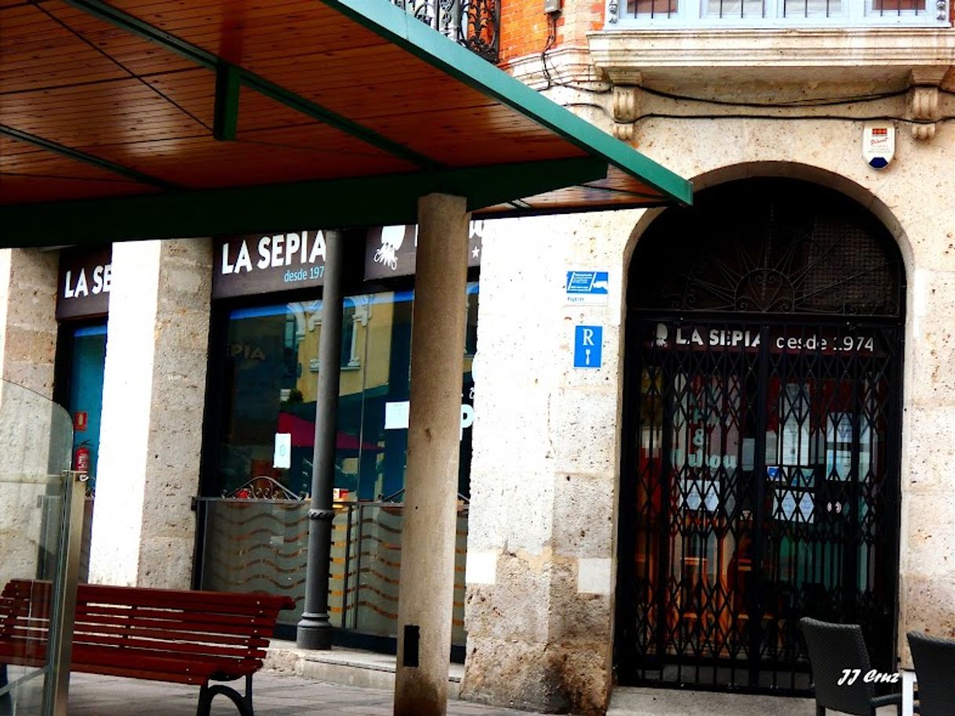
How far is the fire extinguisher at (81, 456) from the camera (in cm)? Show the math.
Opposite edges: (83, 441), (82, 474)
Physical span ~ 37.8 cm
Apparent span = sqrt((83 - 82)**2 + (474 - 441)**2) = 33 px
Focal length ~ 1540 px
Distance from the camera = focal length * physical span / apparent span = 1540 * 37.8 / 33 = 1764.0 cm
